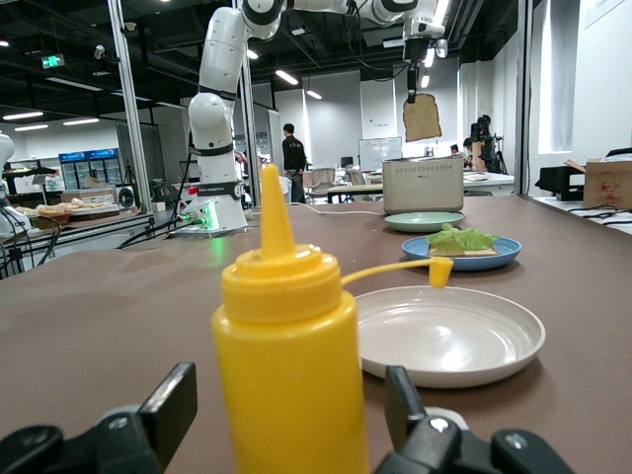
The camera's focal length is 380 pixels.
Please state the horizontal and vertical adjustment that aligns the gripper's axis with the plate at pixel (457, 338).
In the tool frame, pointing the fingers straight at the plate at pixel (457, 338) calls for a shift of 14.8 centimeters right and 6.0 centimeters down.

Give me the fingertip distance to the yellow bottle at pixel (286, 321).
The straight-line distance between the gripper tips and the yellow bottle at pixel (286, 321) is 6.8 centimeters.

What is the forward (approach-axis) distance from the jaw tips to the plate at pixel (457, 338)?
The approach depth from the fingertips to the plate at pixel (457, 338) is about 19.8 centimeters.

